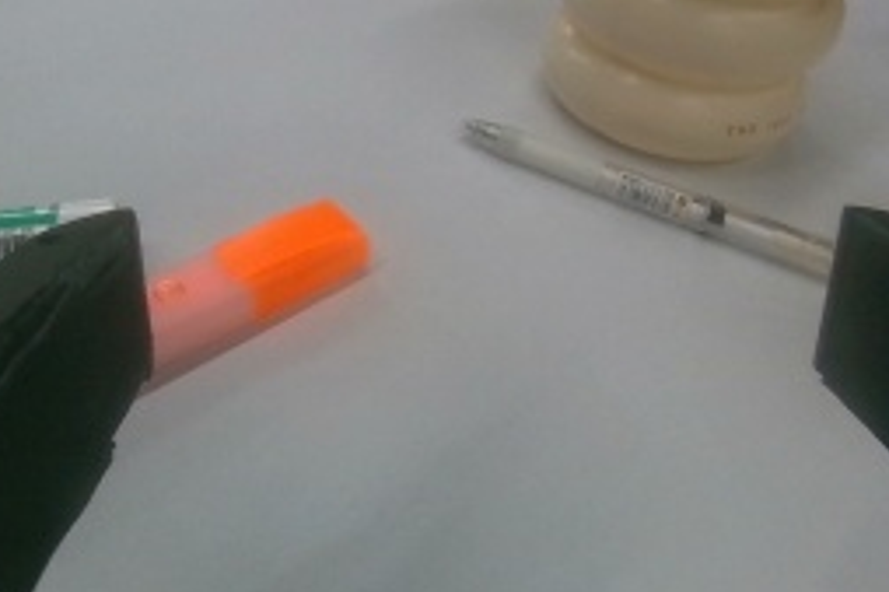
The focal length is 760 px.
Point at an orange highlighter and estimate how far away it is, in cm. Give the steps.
Pixel: (299, 253)
Endpoints: (219, 243), (265, 325)
Apparent size = √((265 - 219)² + (325 - 243)²) = 94 px
Physical size ≈ 2.6 cm
Distance = focal length × physical size / apparent size = 760 × 2.6 / 94 = 21.0 cm
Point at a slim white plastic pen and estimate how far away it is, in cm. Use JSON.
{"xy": [684, 208], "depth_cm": 25.0}
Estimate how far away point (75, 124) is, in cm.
26.7
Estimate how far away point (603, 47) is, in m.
0.272
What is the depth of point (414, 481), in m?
0.174
